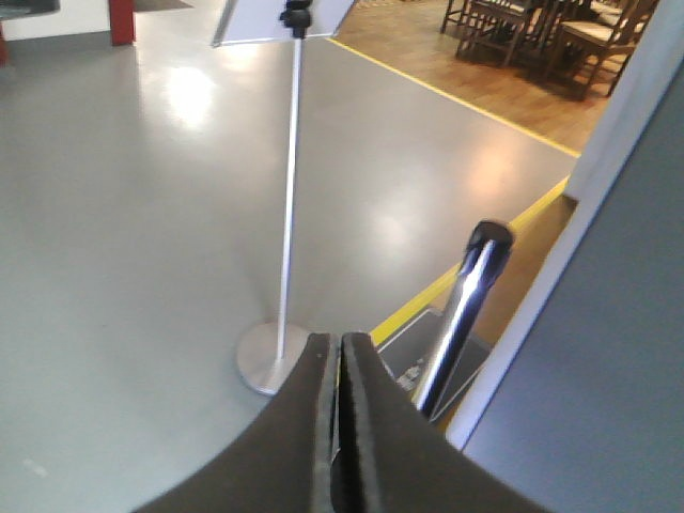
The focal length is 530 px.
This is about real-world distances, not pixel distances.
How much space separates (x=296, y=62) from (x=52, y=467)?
1109 mm

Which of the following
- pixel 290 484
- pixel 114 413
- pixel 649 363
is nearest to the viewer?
pixel 290 484

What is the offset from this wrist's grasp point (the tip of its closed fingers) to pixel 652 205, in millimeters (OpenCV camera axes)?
(197, -52, 221)

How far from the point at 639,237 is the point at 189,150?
2464mm

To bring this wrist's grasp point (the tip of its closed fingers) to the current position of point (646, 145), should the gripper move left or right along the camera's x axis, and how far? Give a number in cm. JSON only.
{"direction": "right", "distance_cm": 18.9}

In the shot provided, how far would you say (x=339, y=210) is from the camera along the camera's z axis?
2384mm

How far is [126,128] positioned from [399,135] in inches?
58.44

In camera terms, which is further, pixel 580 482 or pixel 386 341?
pixel 386 341

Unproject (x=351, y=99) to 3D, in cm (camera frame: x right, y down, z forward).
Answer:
(4.1, -90.3, 341.5)

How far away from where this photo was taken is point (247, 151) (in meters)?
2.678

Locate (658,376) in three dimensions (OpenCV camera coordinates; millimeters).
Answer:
(222, 97, 377)

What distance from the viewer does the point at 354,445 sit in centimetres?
8.9

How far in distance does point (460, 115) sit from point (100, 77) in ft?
7.207

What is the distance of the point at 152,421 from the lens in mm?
1415

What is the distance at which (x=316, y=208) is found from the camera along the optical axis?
2.365 metres

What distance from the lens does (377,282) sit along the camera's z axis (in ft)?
6.620

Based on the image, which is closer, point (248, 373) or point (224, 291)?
point (248, 373)

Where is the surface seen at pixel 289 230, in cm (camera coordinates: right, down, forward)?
(-13.7, -2.2, 129.2)

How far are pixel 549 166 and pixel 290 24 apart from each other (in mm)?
2405

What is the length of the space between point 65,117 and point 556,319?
9.109 feet

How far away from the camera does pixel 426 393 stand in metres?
1.081

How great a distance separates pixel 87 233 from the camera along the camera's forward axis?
6.463ft

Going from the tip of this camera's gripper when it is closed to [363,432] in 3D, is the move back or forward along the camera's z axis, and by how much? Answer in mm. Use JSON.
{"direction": "back", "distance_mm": 43}

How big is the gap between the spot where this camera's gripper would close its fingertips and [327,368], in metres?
0.024

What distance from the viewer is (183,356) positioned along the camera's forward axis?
159.9cm

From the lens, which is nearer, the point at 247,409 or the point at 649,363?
the point at 649,363

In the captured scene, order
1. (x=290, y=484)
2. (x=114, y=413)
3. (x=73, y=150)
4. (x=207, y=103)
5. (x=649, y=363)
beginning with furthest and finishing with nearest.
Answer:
(x=207, y=103), (x=73, y=150), (x=114, y=413), (x=649, y=363), (x=290, y=484)
